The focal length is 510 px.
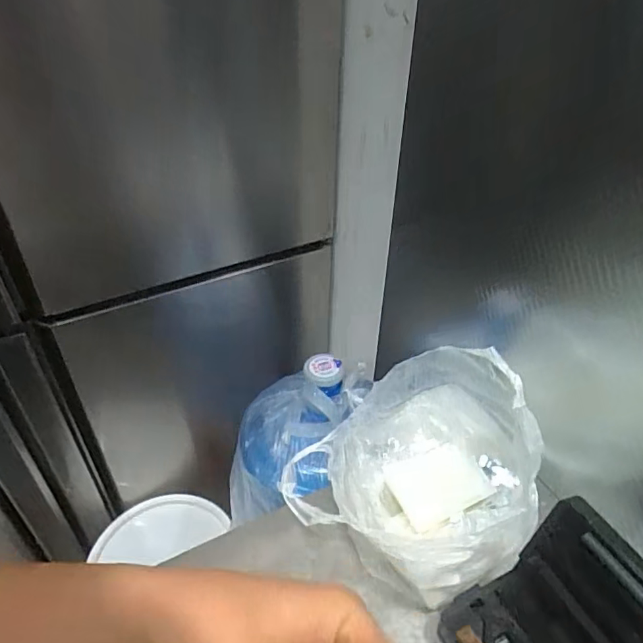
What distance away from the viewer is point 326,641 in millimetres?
201

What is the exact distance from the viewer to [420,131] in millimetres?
774

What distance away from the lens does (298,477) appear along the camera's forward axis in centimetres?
74.0

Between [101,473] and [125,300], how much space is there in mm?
370

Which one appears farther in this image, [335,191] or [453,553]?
[335,191]

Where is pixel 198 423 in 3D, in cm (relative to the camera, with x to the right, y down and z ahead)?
(-30.8, 25.5, 128.2)

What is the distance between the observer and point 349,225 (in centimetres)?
94.4

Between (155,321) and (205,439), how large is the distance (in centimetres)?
34.0

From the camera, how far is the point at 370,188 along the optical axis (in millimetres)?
871

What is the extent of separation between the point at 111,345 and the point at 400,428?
0.802m

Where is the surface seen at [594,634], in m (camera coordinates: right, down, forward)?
(0.246, 0.282, 0.461)

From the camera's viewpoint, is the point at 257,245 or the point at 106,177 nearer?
the point at 106,177

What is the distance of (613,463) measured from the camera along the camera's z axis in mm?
656

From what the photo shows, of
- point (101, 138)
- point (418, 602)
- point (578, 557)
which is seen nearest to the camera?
point (578, 557)

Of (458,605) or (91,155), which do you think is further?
(91,155)

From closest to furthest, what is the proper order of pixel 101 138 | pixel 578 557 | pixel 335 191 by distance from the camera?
pixel 578 557 < pixel 335 191 < pixel 101 138

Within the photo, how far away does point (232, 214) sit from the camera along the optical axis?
1169mm

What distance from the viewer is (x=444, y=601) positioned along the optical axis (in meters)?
0.519

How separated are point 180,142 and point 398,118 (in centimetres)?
46.1

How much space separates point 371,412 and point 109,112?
80.3cm

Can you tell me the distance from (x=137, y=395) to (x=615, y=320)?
104.4 cm

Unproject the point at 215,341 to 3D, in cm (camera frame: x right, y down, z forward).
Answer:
(-24.7, 4.7, 118.7)

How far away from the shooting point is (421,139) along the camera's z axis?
79.5cm
